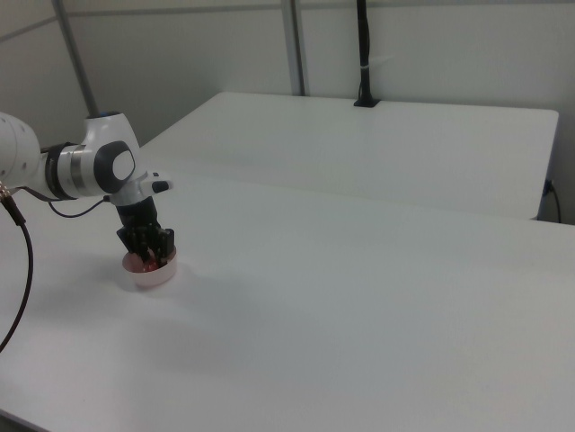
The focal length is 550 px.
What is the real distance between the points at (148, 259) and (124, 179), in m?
0.27
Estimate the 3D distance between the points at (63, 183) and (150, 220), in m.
0.20
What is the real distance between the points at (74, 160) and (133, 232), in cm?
23.7
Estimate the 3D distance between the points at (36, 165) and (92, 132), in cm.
22.8
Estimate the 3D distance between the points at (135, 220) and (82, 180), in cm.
17.2
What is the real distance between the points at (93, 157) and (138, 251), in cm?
29.3
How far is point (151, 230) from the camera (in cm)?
113.7
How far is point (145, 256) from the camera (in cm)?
120.2
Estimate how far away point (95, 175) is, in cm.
95.5
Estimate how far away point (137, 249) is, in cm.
118.6
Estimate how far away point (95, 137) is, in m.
0.99
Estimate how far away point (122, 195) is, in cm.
107.6
